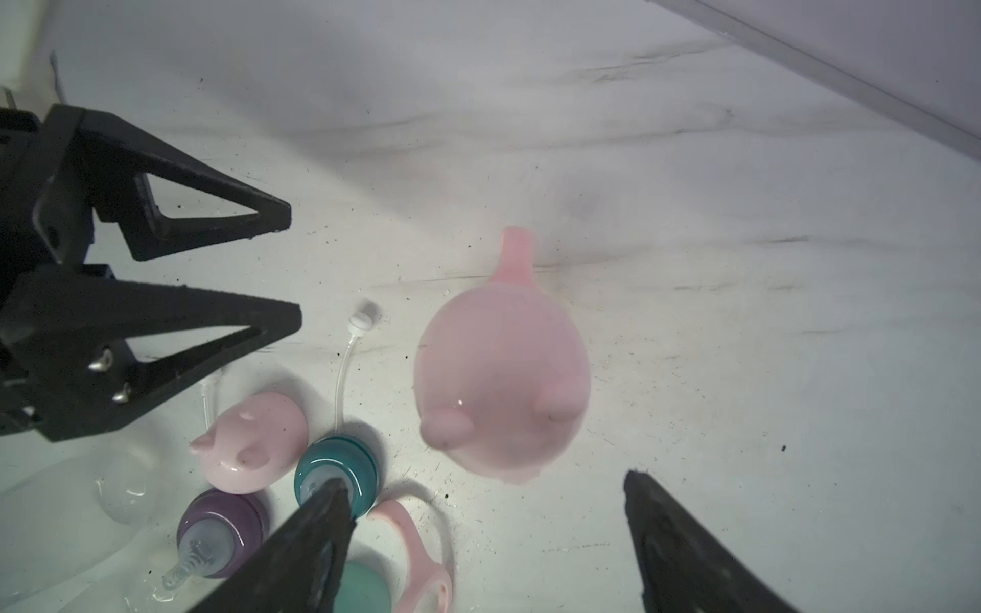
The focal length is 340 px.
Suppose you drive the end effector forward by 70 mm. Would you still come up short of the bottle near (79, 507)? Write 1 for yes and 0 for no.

1

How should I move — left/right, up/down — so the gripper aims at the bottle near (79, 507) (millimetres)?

Roughly 357 mm left and 200 mm down.

